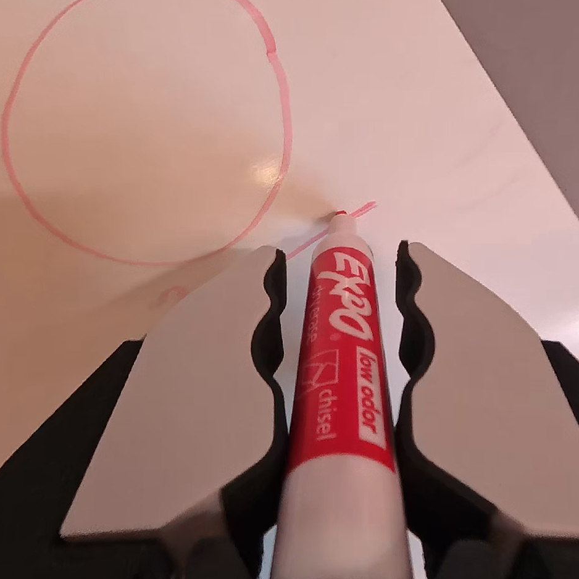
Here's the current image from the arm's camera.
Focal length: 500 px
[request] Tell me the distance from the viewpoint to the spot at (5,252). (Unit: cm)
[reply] roughly 17.7 centimeters
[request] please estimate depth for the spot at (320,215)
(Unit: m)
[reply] roughly 0.164 meters
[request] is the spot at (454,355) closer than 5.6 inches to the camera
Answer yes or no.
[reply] yes
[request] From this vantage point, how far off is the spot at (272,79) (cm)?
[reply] roughly 16.7 centimeters
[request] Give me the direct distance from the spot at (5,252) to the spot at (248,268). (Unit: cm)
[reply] roughly 10.3 centimeters
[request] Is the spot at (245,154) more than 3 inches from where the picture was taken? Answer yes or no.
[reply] yes
